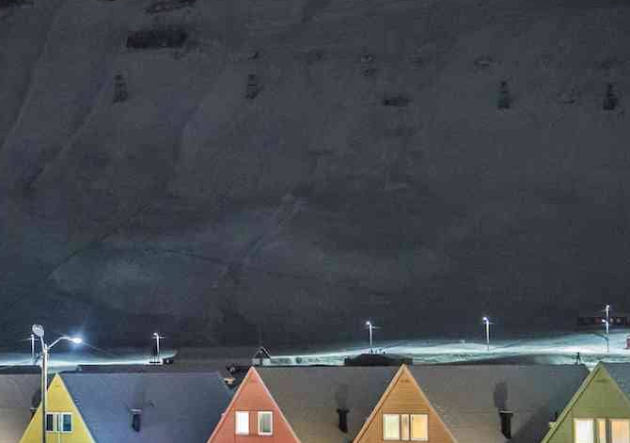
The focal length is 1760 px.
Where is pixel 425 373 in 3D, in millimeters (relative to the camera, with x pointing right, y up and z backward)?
(3750, -5174, -59818)

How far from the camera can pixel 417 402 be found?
194ft

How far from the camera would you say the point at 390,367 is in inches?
2697

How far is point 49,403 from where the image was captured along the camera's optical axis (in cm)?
7440

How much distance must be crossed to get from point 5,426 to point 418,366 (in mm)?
24810

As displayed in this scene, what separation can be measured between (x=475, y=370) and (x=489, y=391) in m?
1.30

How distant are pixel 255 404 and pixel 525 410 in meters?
11.1

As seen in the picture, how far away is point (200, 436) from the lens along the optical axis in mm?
72368

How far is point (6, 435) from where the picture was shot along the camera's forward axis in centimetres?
7751

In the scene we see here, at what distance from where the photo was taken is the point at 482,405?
5887cm

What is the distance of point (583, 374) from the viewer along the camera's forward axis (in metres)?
62.0

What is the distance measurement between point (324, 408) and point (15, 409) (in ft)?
63.5

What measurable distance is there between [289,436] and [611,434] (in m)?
17.4

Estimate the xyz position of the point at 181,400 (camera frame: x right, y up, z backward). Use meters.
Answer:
(-5.63, -7.51, -74.07)

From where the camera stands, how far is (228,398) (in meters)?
75.1

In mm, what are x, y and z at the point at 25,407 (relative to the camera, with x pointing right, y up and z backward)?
(-12928, -8329, -78833)

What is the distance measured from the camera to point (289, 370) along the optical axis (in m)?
66.3
